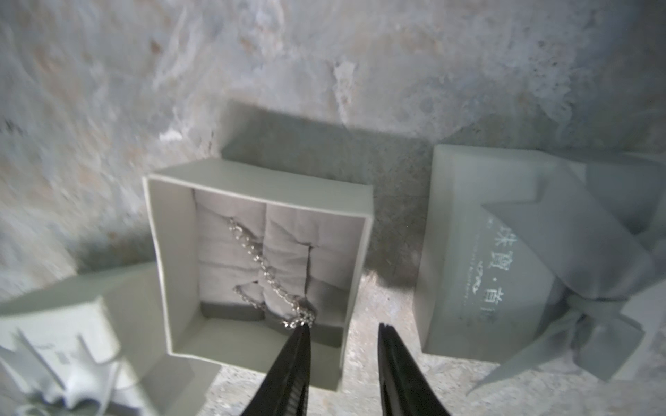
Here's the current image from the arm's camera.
Query: What is the Euclidean distance from the gripper fingertips to the grey cushion at 223,259? (in m)
Result: 0.063 metres
